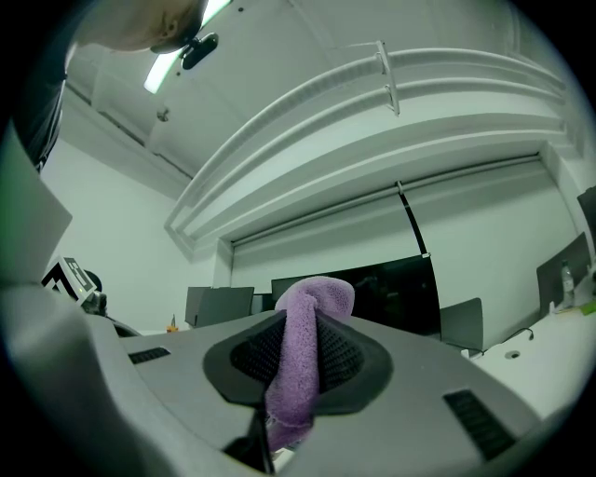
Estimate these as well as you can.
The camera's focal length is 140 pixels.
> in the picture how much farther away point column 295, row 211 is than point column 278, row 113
545 mm.
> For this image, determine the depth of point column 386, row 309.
398 mm.
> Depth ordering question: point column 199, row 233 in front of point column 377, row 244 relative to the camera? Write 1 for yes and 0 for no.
0
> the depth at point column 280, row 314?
96 mm.
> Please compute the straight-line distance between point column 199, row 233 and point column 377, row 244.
2226 mm.
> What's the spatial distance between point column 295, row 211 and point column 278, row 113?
733 mm.
